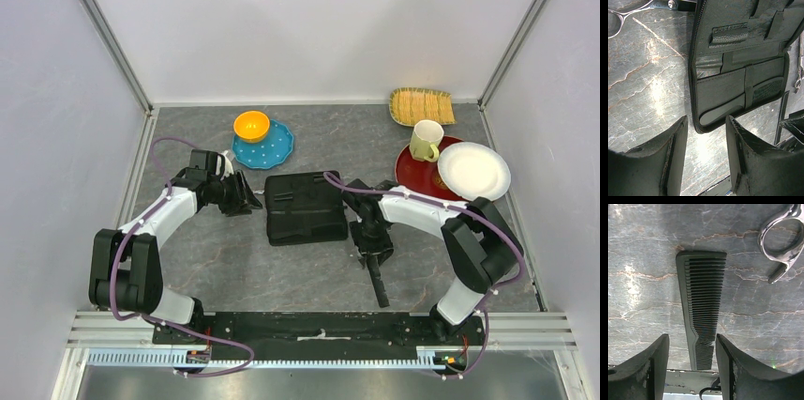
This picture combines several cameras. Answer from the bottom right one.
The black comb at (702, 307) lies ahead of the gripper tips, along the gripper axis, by 0.4 in.
